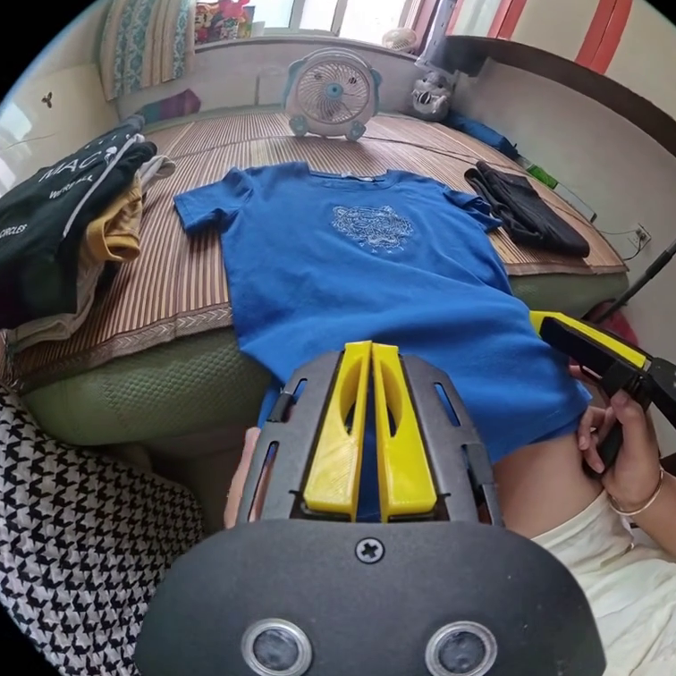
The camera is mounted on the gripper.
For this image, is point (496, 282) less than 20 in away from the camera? Yes.
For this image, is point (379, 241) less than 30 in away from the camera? Yes.
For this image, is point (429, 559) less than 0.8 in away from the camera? No.
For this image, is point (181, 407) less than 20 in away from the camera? Yes.
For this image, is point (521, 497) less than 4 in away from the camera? No.
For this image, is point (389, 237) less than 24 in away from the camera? Yes.
